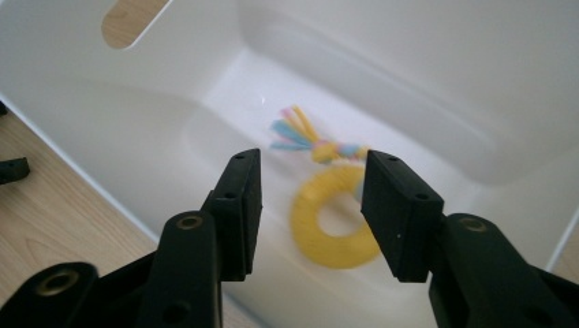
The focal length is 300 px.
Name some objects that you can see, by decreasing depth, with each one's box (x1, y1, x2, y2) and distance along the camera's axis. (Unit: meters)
white plastic bin: [0, 0, 579, 327], 0.209 m
colorful rope toy: [272, 105, 380, 269], 0.207 m
yellow ring toy: [291, 165, 380, 269], 0.207 m
black plastic part: [362, 150, 444, 283], 0.094 m
black plastic part: [202, 149, 262, 282], 0.091 m
black plastic part: [0, 262, 98, 328], 0.063 m
black plastic part: [135, 212, 221, 328], 0.063 m
black plastic part: [432, 213, 578, 328], 0.062 m

